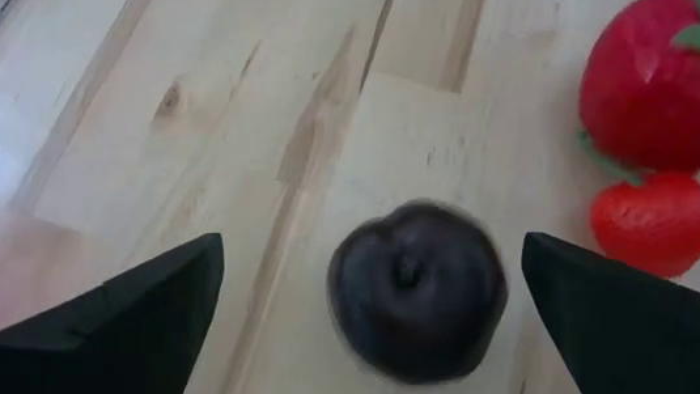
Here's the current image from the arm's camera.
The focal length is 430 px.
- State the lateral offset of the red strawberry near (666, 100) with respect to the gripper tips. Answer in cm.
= right 9.7
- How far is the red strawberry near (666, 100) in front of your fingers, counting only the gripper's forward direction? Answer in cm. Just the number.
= 4.0
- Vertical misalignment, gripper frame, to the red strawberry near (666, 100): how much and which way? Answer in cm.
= up 3.2
